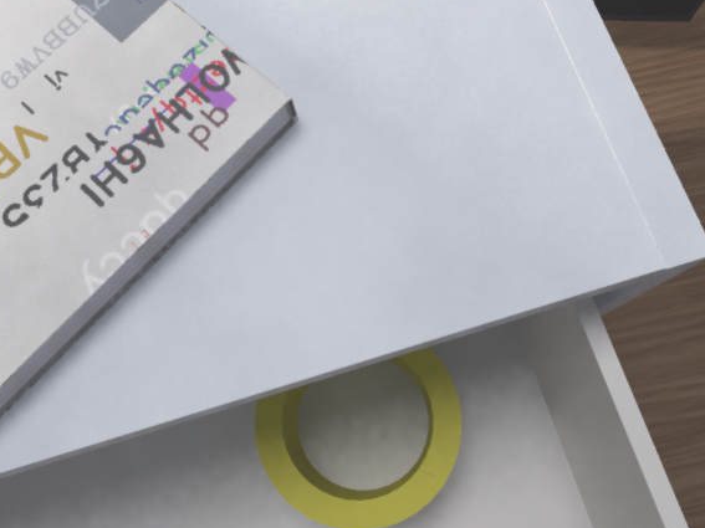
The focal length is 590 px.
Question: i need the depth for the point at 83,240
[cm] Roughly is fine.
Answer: 20 centimetres

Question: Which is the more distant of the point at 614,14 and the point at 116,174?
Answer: the point at 614,14

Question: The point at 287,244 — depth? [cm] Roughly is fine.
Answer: 21 centimetres

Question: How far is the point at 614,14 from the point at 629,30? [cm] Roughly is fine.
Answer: 13 centimetres

